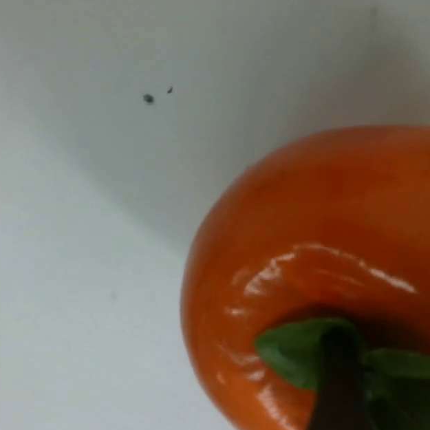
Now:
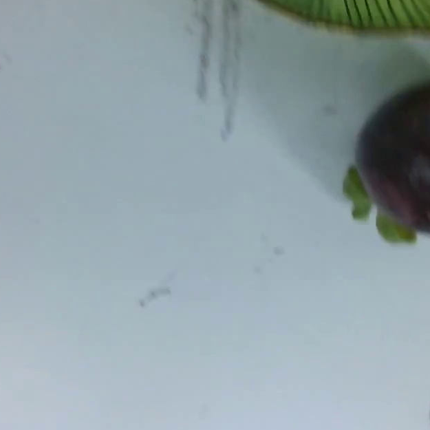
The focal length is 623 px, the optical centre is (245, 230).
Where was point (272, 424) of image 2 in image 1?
out of view
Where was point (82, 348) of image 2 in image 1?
out of view
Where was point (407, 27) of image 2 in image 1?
out of view
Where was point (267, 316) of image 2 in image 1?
out of view
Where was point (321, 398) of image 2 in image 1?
out of view
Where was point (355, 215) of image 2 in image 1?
out of view
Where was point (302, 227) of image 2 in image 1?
out of view
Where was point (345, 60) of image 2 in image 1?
out of view
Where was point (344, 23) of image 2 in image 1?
out of view
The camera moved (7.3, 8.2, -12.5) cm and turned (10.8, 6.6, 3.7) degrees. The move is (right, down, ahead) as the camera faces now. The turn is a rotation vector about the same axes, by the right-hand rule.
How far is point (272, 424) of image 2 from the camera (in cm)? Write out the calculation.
In image 1: out of view, so can't triangulate
Depth by eye ≈ 29.6 cm
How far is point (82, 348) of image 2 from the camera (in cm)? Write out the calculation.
In image 1: out of view, so can't triangulate
Depth by eye ≈ 30.5 cm
